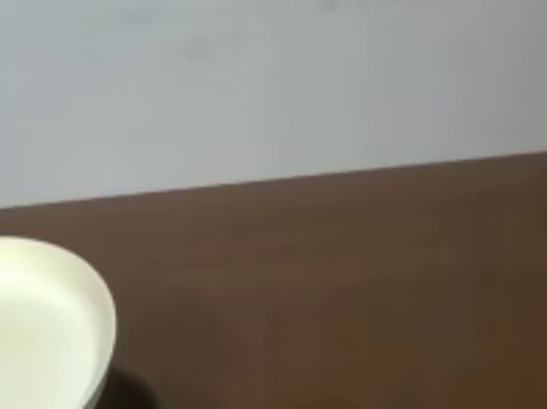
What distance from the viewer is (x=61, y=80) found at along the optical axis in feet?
1.991

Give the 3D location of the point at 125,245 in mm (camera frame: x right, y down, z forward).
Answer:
(-96, 27, 569)

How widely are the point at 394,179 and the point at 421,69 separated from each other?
0.073 meters

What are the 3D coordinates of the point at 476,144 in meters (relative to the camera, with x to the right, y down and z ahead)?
(0.135, -0.039, 0.622)

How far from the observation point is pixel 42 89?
61.0 cm

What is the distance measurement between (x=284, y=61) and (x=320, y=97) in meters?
0.034

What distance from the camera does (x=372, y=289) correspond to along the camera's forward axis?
485mm

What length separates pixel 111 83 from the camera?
60.8 centimetres

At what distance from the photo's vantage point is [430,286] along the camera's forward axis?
48.2 cm

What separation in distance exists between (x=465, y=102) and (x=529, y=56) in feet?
0.155

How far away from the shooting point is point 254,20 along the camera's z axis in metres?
0.589

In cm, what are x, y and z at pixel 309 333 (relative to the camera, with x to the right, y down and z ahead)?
(1.7, 6.6, 45.2)

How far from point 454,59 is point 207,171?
0.180m

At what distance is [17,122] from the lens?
0.620 m

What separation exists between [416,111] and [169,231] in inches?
7.23

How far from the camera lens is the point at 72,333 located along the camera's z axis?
43.0 centimetres

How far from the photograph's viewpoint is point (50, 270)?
0.461m
